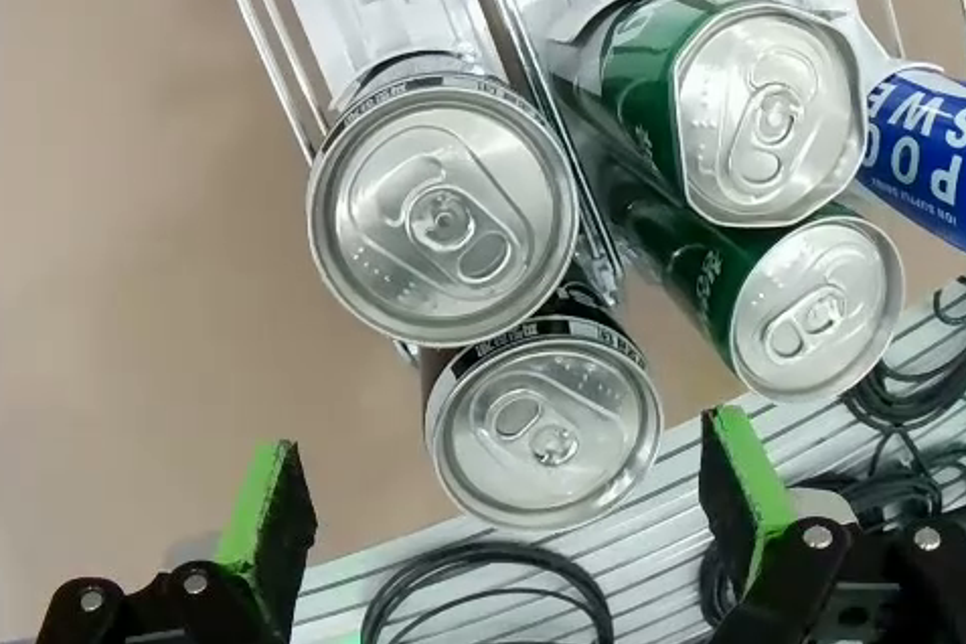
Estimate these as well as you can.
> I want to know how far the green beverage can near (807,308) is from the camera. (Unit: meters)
0.169 m
